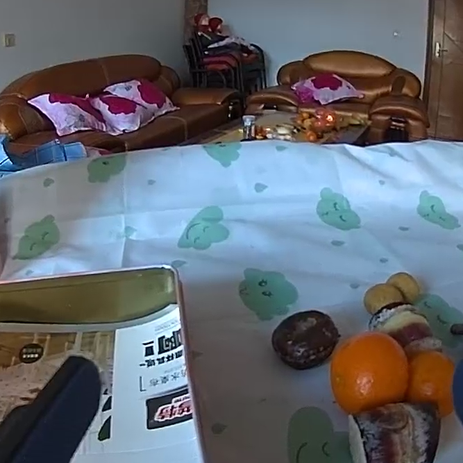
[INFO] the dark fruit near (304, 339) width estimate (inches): 1.6
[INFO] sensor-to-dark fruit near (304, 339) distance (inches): 9.8
